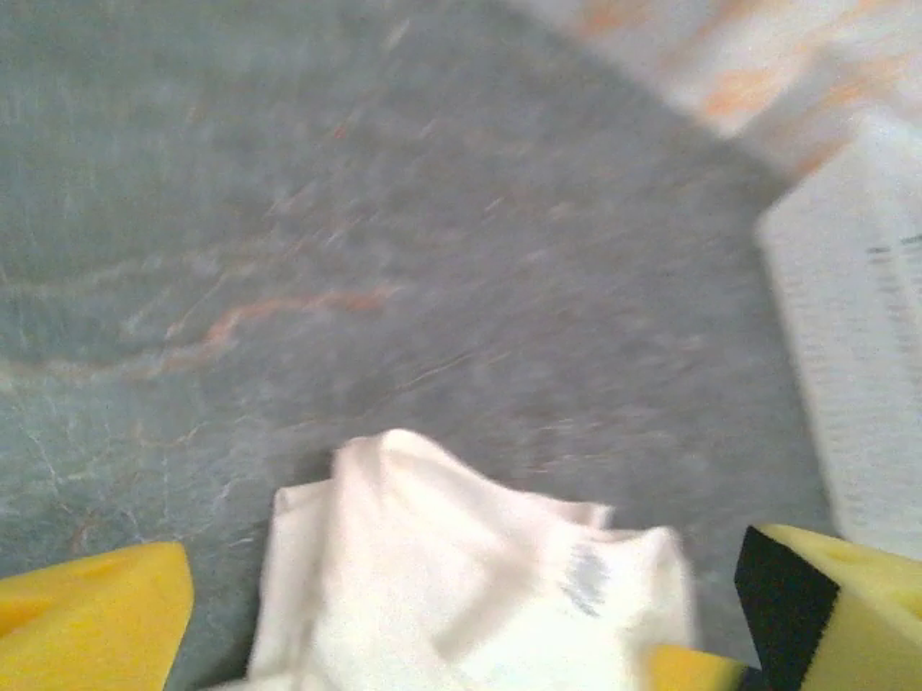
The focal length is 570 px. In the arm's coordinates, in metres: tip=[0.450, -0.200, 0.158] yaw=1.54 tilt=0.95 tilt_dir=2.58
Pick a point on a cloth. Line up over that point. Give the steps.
Cloth: at (418, 575)
Where the gripper would land: (240, 546)
Gap right in the picture: about 0.053 m
Gap up in the picture: about -0.009 m
Picture right, in the arm's axes = (cos(yaw), sin(yaw)) = (cos(1.54), sin(1.54)) = (0.031, 1.000)
Picture up, in the arm's axes = (-sin(yaw), cos(yaw)) = (-1.000, 0.031)
Move = gap right * picture right + gap up * picture up = 0.053 * (0.031, 1.000) + (-0.009) * (-1.000, 0.031) = (0.011, 0.053) m
Goal = tip + move = (0.450, -0.200) + (0.011, 0.053) = (0.461, -0.147) m
Length of the move = sqrt(0.011^2 + 0.053^2) = 0.054 m
Lined up before the move (within 0.02 m)? 0.054 >= 0.02, so no
